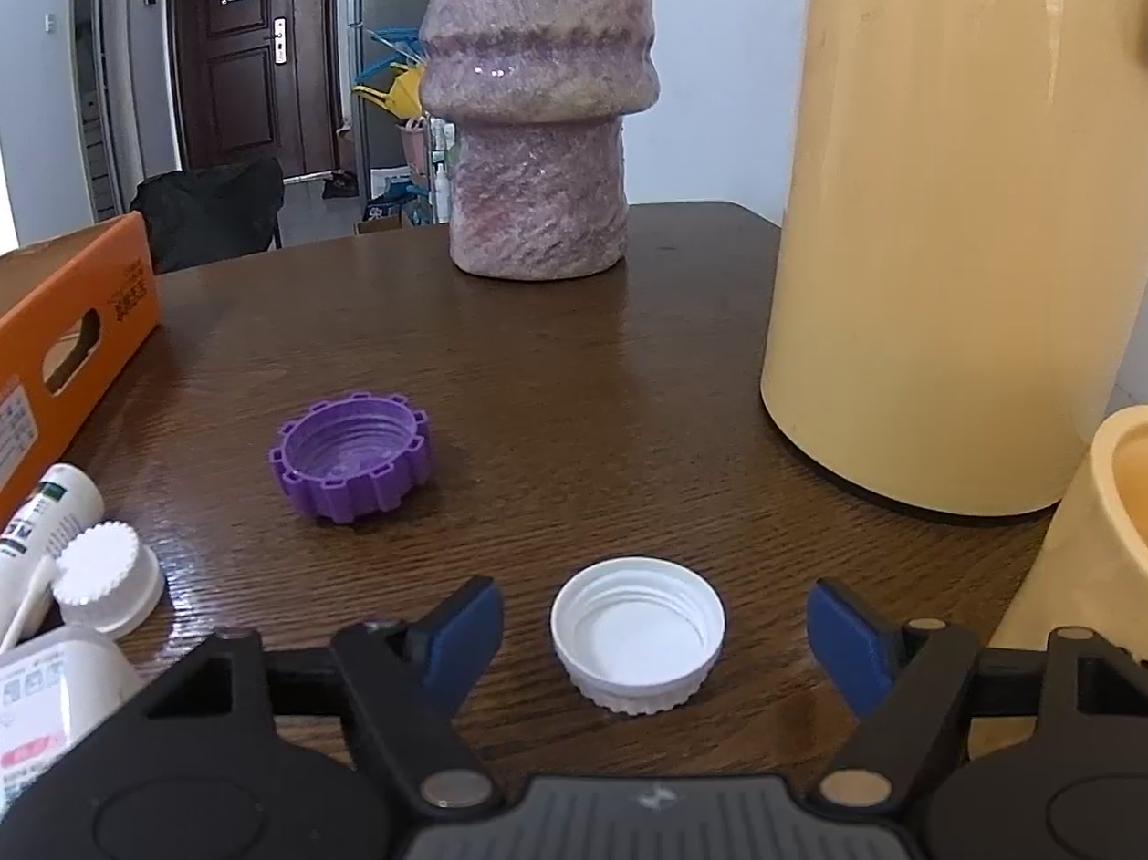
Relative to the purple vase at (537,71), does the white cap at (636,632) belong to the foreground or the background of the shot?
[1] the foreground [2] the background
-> 1
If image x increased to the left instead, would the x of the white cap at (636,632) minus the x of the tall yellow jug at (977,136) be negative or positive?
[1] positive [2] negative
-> 1
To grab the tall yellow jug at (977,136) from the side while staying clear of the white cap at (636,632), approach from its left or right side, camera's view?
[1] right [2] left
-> 1
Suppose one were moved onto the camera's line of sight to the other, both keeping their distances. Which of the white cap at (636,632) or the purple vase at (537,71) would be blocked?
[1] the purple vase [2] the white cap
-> 1
